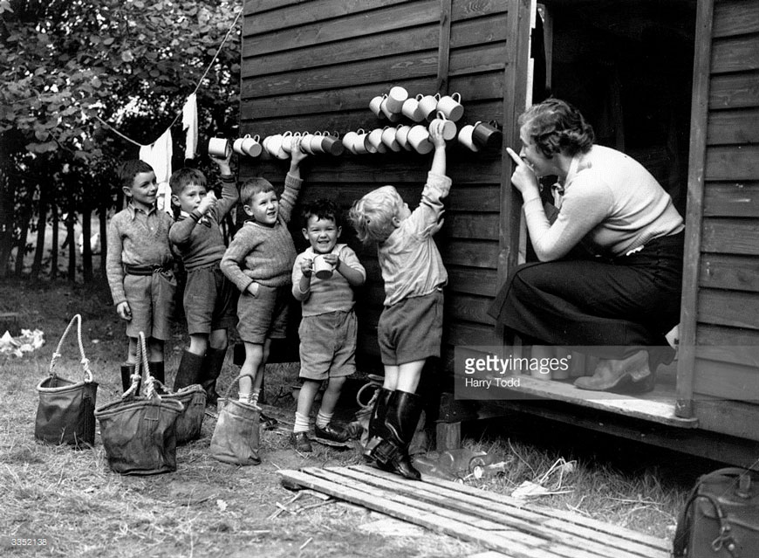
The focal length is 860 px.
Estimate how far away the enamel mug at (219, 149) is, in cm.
630.9
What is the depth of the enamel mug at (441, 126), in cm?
475.8
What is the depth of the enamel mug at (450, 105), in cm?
479.7
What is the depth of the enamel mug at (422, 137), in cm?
494.9
